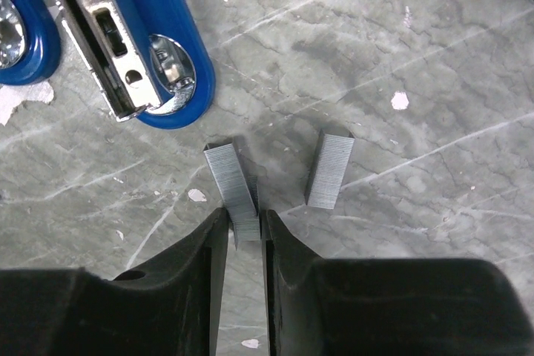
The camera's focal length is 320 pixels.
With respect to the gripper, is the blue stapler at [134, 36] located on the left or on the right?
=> left
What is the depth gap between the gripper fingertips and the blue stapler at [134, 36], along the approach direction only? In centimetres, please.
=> 0.9
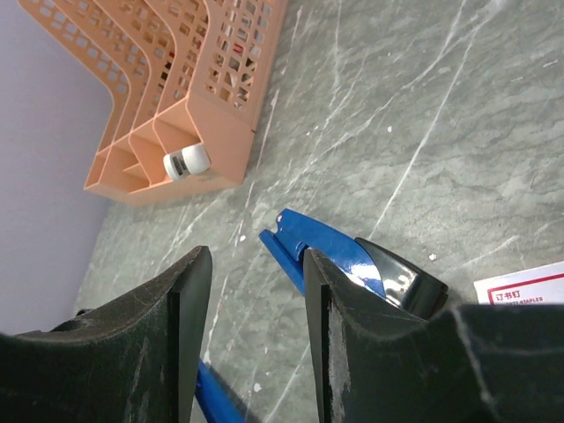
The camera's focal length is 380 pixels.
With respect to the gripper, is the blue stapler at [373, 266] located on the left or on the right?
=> right
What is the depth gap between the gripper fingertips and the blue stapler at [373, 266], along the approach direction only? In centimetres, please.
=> 3.9
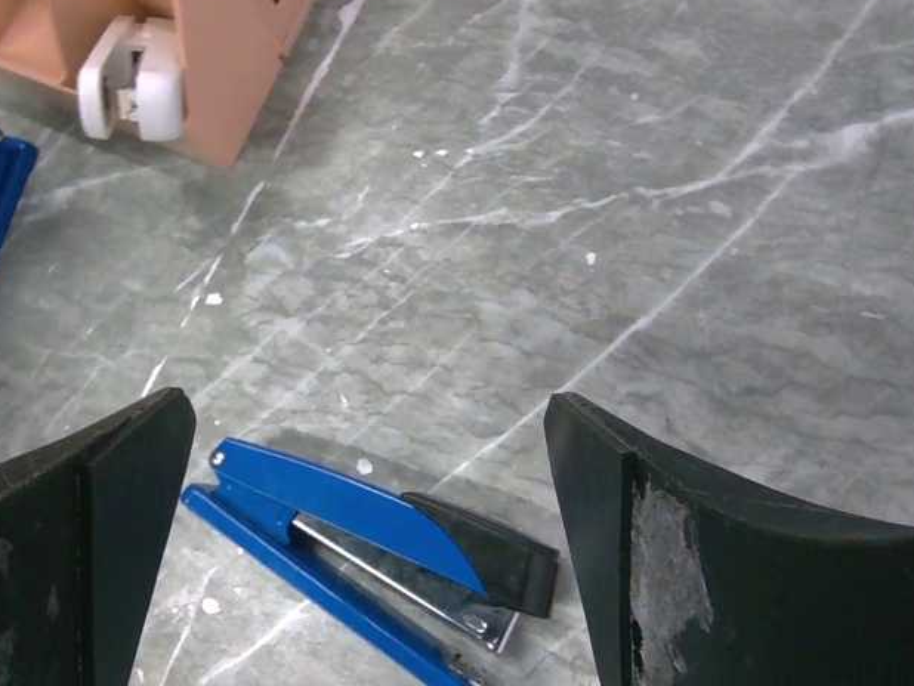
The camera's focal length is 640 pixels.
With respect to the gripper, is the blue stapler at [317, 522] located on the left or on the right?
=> left
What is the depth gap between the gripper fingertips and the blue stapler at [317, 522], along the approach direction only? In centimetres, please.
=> 2.5
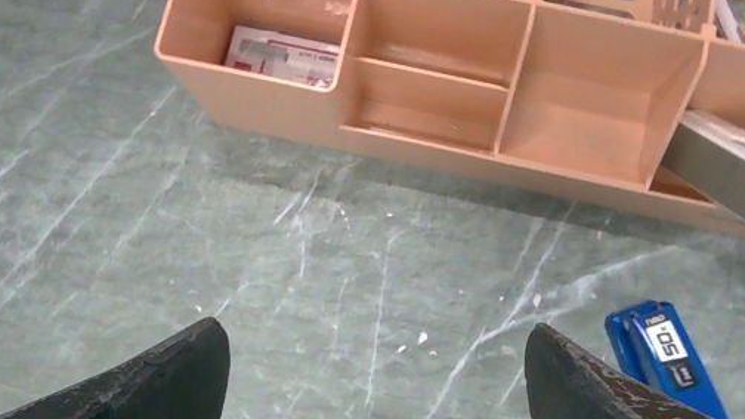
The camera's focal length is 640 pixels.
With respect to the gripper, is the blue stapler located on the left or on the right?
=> right
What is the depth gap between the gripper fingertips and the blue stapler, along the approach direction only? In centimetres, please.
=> 8.1
